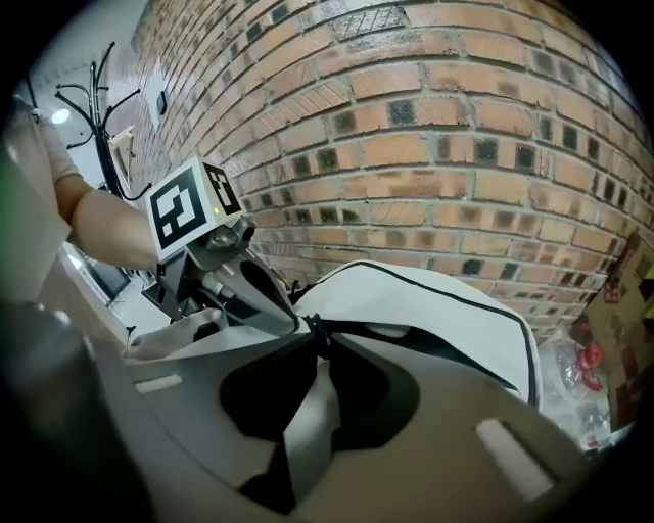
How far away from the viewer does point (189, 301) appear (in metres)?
0.130

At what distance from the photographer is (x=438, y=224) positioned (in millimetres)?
260

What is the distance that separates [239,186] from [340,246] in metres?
0.366

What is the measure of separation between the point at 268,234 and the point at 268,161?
24.0 centimetres

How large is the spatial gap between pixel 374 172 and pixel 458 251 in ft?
0.790

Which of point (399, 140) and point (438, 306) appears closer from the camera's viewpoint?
point (438, 306)

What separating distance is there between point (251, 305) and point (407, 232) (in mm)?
310

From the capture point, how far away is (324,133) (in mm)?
245

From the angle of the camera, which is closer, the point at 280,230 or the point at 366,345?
the point at 366,345

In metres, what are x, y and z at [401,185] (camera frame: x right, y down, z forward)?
(0.136, -0.134, 0.252)

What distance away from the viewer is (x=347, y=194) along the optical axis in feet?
1.012

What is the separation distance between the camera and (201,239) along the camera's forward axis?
0.363 ft

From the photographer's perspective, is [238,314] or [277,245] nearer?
[238,314]

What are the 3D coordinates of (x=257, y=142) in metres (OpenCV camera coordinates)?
(-0.170, -0.284, 0.307)

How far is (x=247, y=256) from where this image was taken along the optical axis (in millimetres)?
173

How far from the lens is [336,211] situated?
1.139ft

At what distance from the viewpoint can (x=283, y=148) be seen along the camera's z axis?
296 mm
